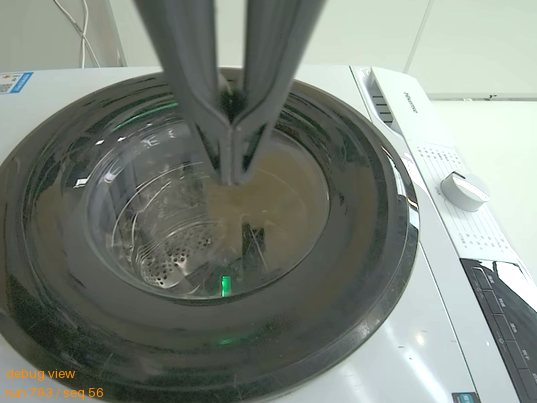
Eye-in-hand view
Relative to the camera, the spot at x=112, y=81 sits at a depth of 543 mm.
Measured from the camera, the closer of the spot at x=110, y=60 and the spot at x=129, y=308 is the spot at x=129, y=308.
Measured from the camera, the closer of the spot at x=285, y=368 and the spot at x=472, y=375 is the spot at x=285, y=368.
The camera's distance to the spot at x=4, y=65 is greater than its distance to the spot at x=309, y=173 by 209 mm.
